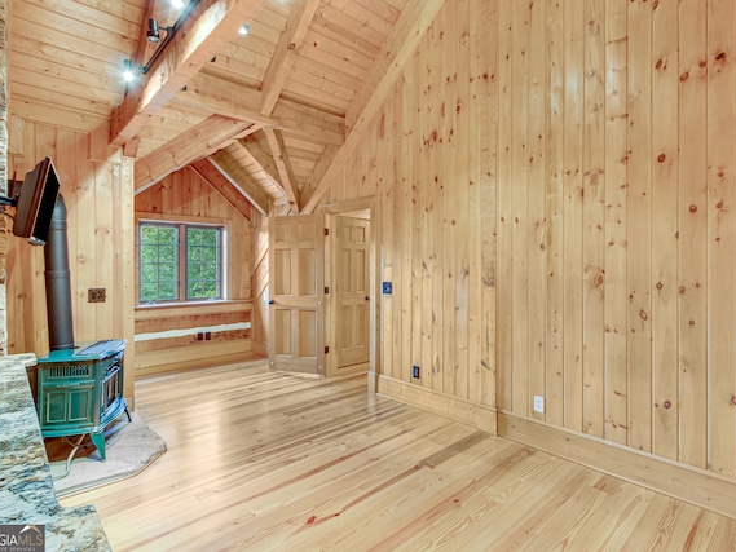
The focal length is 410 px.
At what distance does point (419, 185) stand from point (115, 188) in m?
2.81

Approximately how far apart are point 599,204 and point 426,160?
1685 millimetres

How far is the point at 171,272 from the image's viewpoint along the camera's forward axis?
19.9 feet

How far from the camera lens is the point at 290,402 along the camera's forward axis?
14.0ft

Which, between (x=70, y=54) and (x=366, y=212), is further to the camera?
(x=366, y=212)

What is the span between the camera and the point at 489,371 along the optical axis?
343 cm

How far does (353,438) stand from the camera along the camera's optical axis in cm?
335

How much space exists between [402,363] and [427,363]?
13.3 inches

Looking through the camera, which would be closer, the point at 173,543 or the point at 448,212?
the point at 173,543

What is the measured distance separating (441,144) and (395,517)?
3037 millimetres

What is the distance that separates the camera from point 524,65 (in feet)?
10.4

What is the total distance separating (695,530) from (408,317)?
2.61 metres

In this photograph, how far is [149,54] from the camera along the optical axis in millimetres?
3127

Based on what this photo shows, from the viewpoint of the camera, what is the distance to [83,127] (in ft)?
11.8

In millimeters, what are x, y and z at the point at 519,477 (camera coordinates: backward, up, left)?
(-2703, -1329, -999)

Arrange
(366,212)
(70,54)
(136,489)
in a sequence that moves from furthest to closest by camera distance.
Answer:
(366,212) → (70,54) → (136,489)

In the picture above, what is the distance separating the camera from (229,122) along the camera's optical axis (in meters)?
4.32

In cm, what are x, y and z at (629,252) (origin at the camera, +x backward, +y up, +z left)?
(-263, 15, -169)

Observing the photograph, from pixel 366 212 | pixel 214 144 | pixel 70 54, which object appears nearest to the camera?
pixel 70 54

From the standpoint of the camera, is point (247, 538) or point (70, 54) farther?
point (70, 54)

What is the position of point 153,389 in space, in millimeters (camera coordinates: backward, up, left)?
(-4712, -1282, 2417)

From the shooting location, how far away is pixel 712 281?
2334mm

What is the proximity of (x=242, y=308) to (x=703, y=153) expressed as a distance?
5.90m
